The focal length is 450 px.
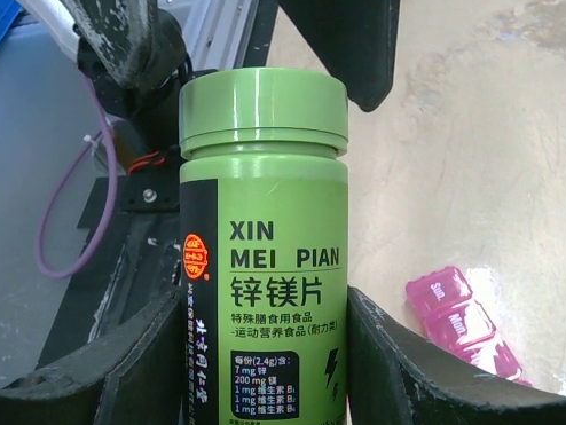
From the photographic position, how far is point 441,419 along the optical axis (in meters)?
0.063

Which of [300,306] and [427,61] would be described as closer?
[300,306]

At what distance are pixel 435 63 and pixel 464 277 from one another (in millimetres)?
251

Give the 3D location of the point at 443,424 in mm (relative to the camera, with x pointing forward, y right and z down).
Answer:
(62, 23, 30)

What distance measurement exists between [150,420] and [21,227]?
462mm

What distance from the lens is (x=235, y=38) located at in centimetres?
58.0

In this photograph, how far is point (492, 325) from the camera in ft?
0.941

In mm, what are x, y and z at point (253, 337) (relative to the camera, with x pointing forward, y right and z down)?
(108, -7, 30)

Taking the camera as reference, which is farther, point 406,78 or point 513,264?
point 406,78

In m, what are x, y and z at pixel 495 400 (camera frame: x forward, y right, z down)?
(0.061, 0.029, 0.026)

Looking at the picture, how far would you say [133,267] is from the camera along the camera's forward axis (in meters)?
0.410

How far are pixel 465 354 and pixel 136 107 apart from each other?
32.5 cm

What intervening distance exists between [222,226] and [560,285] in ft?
0.961

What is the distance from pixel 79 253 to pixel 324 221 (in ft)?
1.265

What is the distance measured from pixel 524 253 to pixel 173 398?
29.9 cm

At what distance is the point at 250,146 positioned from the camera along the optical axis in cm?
11.3

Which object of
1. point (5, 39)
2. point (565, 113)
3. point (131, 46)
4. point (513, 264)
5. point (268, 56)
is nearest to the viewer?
point (131, 46)

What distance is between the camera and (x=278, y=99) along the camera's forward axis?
113mm

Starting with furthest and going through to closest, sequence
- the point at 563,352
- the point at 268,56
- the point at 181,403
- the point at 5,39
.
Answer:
the point at 5,39
the point at 268,56
the point at 563,352
the point at 181,403

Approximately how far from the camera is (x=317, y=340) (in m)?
0.112

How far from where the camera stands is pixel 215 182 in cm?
11.3

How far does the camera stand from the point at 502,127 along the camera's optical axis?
15.78 inches

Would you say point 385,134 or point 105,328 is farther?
point 385,134
